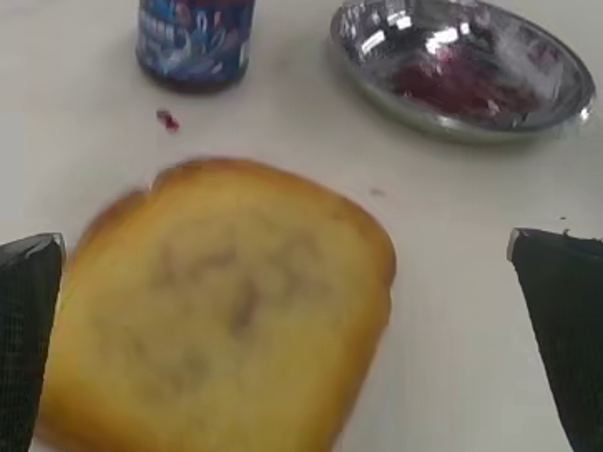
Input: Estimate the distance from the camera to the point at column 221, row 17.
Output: 29.3 cm
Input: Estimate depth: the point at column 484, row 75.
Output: 37.7 cm
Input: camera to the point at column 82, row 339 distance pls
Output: 19.4 cm
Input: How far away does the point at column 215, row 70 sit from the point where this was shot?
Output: 31.1 cm
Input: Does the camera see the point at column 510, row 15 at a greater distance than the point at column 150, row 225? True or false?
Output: true
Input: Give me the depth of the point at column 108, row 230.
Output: 22.7 cm
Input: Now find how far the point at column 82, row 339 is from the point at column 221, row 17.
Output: 16.5 cm
